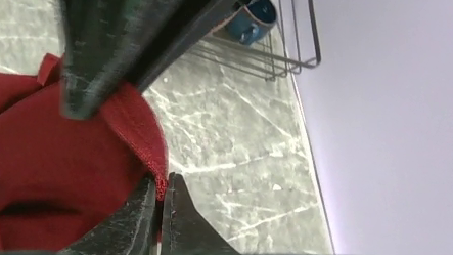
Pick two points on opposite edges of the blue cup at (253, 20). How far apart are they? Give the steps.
Physical size ≈ 9.1 cm
Edge pixels: (235, 39), (271, 3)
Size in the image = √((271 - 235)² + (39 - 3)²) = 51 px
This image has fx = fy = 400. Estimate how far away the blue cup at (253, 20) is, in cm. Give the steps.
Distance from the camera = focal length · physical size / size in the image = 400 · 9.1 / 51 = 71.4 cm
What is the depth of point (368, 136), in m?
0.649
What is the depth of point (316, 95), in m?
0.749
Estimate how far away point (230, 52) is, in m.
0.719
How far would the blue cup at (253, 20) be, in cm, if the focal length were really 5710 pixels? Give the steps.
Distance from the camera = focal length · physical size / size in the image = 5710 · 9.1 / 51 = 1018.8 cm
